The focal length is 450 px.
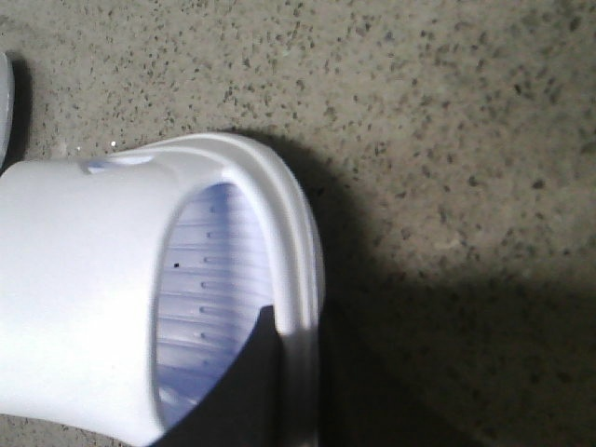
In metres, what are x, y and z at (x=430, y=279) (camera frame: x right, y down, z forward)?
(0.032, 0.017, 0.115)

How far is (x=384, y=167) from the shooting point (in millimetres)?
124

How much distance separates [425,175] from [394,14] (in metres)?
0.045

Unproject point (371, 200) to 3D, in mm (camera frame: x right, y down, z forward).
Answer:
(19, -4, 126)

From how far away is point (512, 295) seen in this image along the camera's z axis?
0.103m

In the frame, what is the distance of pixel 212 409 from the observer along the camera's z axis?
2.81 inches

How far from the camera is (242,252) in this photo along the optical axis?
143 mm

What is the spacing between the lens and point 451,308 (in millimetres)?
111

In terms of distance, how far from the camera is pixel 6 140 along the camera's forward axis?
272mm

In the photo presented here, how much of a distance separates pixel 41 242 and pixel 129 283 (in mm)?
35

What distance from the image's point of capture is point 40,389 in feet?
0.421

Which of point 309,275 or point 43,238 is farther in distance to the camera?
point 43,238

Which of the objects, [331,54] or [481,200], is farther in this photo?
[331,54]

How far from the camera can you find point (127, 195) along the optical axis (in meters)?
0.129

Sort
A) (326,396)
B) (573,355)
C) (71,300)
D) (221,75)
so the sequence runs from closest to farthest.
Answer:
(326,396) < (573,355) < (71,300) < (221,75)

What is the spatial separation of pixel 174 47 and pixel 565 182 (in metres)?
0.151

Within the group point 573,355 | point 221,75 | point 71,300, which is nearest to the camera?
point 573,355

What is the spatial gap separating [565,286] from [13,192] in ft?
0.512

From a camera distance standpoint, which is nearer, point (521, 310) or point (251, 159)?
point (521, 310)

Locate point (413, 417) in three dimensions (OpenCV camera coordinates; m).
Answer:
(0.016, 0.030, 0.067)

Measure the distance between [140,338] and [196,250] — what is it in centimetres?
4.0

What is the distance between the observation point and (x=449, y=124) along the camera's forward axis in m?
0.113
